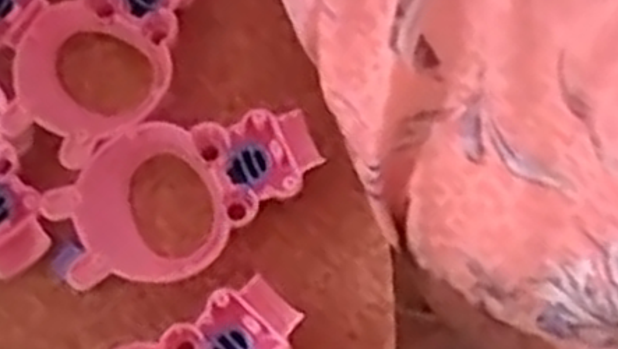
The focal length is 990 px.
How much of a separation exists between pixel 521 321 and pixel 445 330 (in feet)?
0.224

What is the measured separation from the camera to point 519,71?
291 millimetres

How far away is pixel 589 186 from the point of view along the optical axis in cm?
31.1

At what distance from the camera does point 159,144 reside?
386mm

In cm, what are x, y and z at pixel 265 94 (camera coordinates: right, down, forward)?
(-1.8, -3.3, 40.7)

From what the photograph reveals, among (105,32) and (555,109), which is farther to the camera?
(105,32)

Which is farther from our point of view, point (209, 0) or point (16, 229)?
point (209, 0)

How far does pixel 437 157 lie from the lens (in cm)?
35.3

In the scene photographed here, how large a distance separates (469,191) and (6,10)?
210 millimetres

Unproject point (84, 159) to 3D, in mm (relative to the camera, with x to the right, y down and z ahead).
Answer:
(-86, -6, 377)

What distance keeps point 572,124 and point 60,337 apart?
0.212 m

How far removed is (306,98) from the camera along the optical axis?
40.4 cm

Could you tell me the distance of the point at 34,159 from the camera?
16.12 inches

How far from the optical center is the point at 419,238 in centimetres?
38.4

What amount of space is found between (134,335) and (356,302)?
0.087 m

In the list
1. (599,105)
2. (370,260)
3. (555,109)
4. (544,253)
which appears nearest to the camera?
(599,105)

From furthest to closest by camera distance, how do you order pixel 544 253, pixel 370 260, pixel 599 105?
1. pixel 370 260
2. pixel 544 253
3. pixel 599 105

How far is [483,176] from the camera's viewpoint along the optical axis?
1.135ft

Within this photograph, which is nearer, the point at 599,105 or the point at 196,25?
the point at 599,105

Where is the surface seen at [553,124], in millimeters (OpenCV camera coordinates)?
(75, -15, 305)

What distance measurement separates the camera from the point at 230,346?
372 mm

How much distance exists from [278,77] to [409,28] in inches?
4.62

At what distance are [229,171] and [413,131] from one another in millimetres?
79
